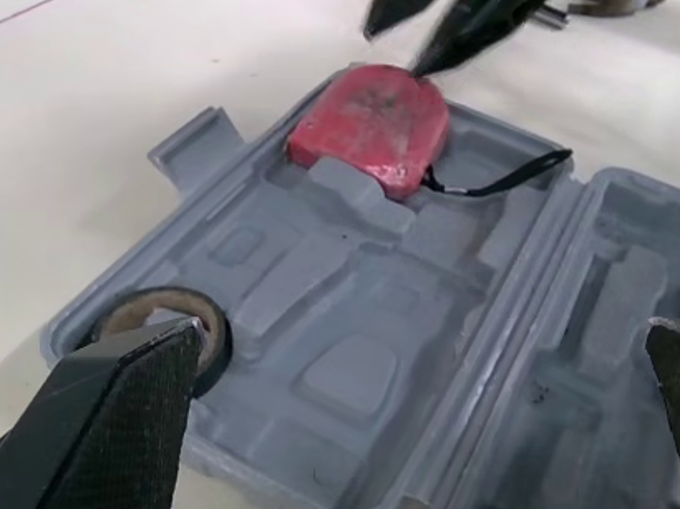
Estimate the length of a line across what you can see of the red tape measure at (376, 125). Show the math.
Physical size ≈ 6.1 cm
Opposite edges: (315, 104), (441, 148)
Size in pixels = √((441 - 315)² + (148 - 104)²) = 133 px
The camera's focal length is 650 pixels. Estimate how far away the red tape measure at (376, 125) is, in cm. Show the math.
Distance = focal length × physical size / size in pixels = 650 × 6.1 / 133 = 29.8 cm
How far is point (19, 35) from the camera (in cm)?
34.1
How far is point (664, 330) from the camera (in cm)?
10.0
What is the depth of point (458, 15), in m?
0.239
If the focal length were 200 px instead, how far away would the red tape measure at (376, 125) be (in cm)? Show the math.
Distance = focal length × physical size / size in pixels = 200 × 6.1 / 133 = 9.2 cm
